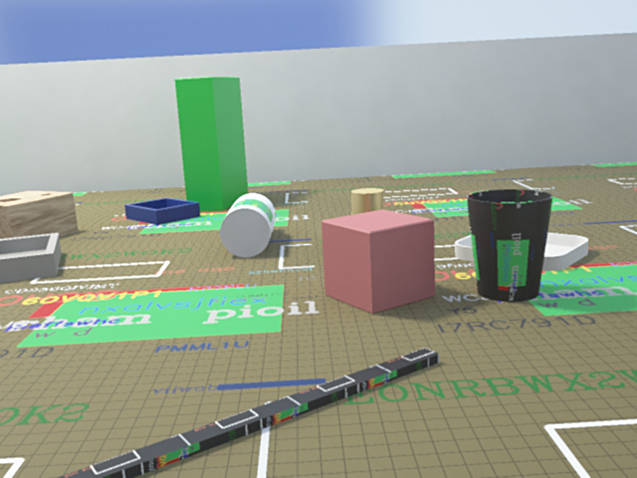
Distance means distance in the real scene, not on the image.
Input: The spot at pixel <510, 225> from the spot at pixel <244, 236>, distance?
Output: 10.0 inches
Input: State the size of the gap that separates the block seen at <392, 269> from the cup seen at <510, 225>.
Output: 1.0 inches
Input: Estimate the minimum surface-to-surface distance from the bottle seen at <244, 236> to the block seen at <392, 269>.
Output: 5.1 inches
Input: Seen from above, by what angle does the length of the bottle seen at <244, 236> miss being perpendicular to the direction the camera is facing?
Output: 90 deg
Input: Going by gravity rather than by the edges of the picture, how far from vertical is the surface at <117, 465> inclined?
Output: 89 deg
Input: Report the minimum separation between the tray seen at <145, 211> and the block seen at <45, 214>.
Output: 2.8 inches
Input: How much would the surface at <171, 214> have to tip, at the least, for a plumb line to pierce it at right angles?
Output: 90 deg
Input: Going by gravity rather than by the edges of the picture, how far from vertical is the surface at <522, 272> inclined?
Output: 7 deg
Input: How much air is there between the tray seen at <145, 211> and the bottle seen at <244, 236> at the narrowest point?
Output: 4.5 inches
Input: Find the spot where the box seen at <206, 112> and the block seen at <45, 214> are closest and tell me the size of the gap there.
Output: 5.6 inches
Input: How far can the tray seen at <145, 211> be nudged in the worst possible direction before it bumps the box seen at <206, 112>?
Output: 0.4 inches
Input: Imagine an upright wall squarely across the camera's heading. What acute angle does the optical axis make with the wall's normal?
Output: 13 deg
